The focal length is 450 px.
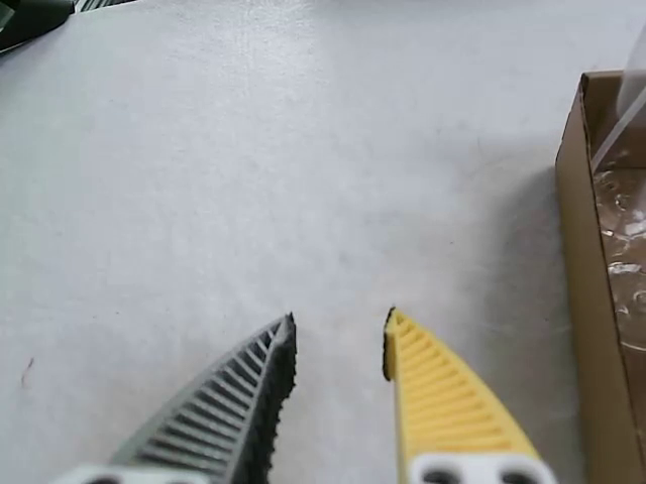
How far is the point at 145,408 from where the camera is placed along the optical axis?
197mm

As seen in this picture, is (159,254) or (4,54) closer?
(159,254)

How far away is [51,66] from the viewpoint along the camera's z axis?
14.67 inches

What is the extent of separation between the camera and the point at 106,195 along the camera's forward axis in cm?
27.6

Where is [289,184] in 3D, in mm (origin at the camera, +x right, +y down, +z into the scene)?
(-20, -33, 256)

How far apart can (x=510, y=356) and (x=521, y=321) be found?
0.02m

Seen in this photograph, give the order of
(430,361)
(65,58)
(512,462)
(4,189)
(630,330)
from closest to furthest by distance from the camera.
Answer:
1. (512,462)
2. (430,361)
3. (630,330)
4. (4,189)
5. (65,58)

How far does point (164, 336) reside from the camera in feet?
0.70

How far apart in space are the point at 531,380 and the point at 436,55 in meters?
0.21

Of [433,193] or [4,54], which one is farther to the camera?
[4,54]

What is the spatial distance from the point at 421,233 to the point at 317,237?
0.05m

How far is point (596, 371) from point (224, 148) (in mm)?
224

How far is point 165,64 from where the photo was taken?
0.35 m

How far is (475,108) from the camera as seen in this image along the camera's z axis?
264mm

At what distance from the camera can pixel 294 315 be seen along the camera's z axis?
210mm

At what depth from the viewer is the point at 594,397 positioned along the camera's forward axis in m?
0.15

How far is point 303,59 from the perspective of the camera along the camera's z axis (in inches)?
12.53

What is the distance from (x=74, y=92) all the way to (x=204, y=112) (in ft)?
0.39

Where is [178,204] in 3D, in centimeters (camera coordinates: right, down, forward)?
(-8.4, -2.2, 26.2)

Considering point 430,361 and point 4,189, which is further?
point 4,189

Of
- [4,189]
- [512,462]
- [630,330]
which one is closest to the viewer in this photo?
[512,462]

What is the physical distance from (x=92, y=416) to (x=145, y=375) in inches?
1.06

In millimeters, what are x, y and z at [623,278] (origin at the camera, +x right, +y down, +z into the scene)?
(126, 15, 192)
